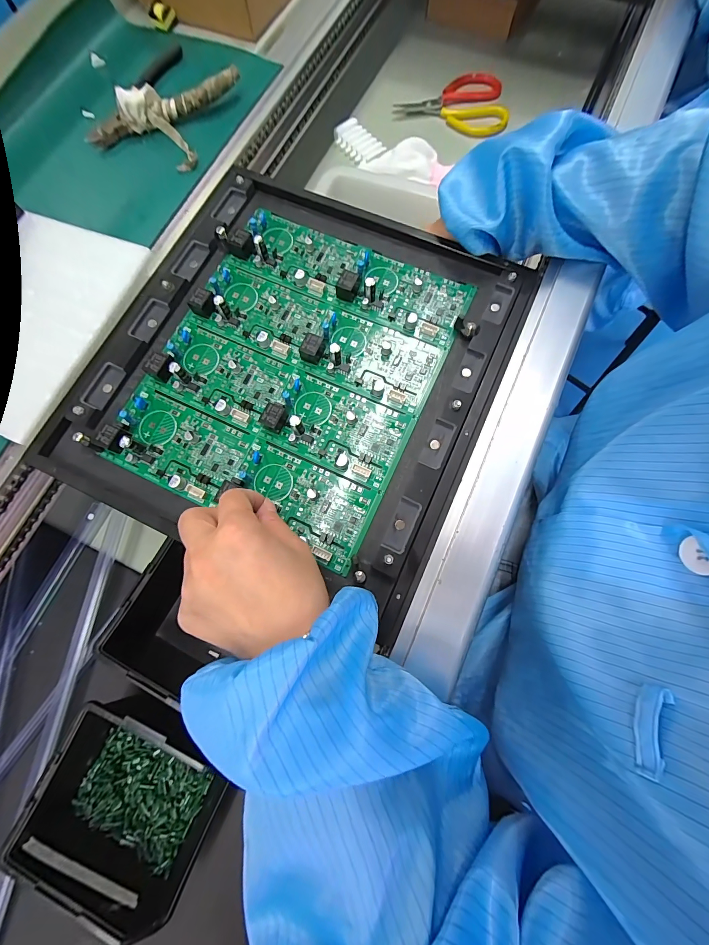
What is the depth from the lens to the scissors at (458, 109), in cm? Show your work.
Opposite edges: (394, 116), (502, 87)
True size across the view ≈ 16.7 cm
Apparent size = √((502 − 394)² + (116 − 87)²) = 112 px
Focal length ≈ 340 px
Distance from the camera = focal length × true size / apparent size = 340 × 16.7 / 112 = 50.7 cm
